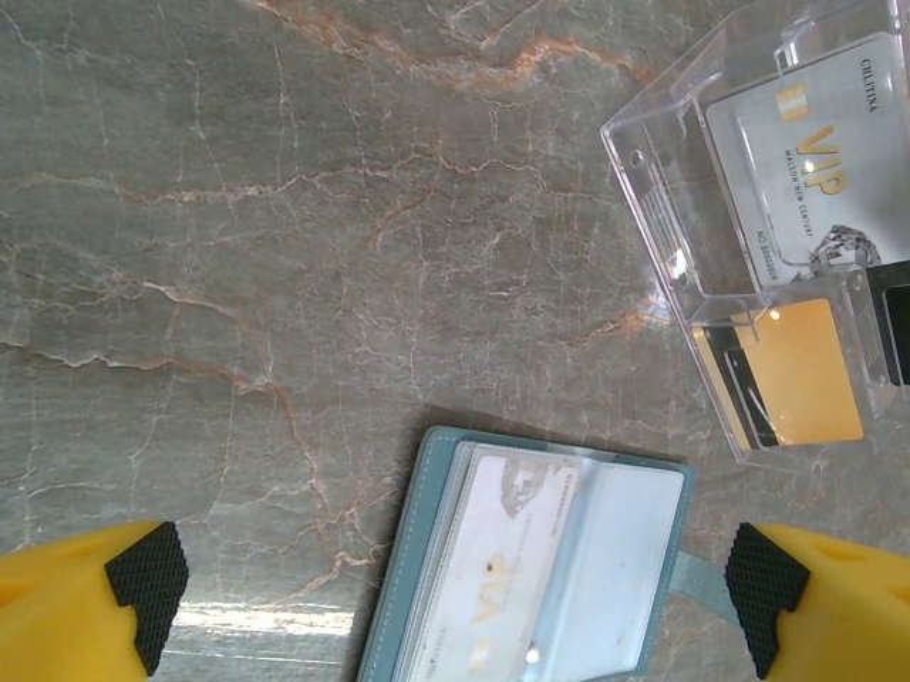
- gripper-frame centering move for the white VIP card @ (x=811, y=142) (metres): 0.13 right, 0.05 up
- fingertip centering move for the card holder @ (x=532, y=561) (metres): 0.03 right, 0.10 down
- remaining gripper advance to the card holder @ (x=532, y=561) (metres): 0.09
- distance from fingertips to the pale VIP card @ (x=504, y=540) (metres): 0.12
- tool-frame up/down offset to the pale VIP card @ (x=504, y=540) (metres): 0.08 down
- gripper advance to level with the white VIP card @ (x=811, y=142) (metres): 0.14
